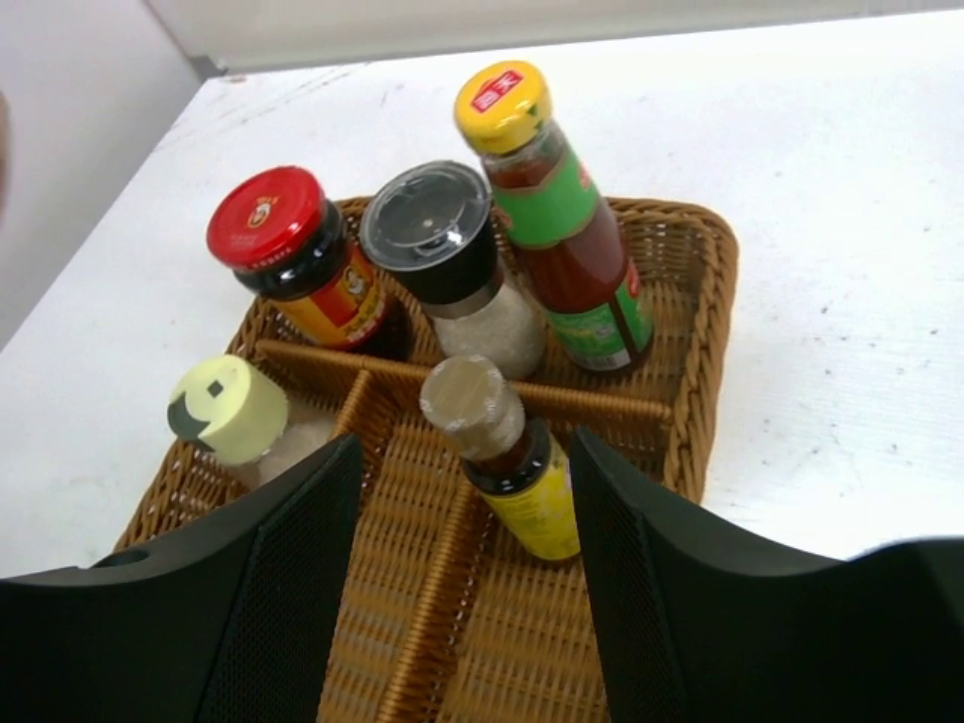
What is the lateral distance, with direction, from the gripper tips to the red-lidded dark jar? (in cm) 9.6 cm left.
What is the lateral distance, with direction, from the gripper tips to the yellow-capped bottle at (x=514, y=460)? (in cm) 1.6 cm right.
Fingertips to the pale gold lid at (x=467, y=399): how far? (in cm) Estimated at 4.0 cm.
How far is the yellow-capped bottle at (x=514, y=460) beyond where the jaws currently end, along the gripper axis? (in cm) Something like 2.9 cm.
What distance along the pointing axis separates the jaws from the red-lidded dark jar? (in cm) The red-lidded dark jar is 15.6 cm ahead.
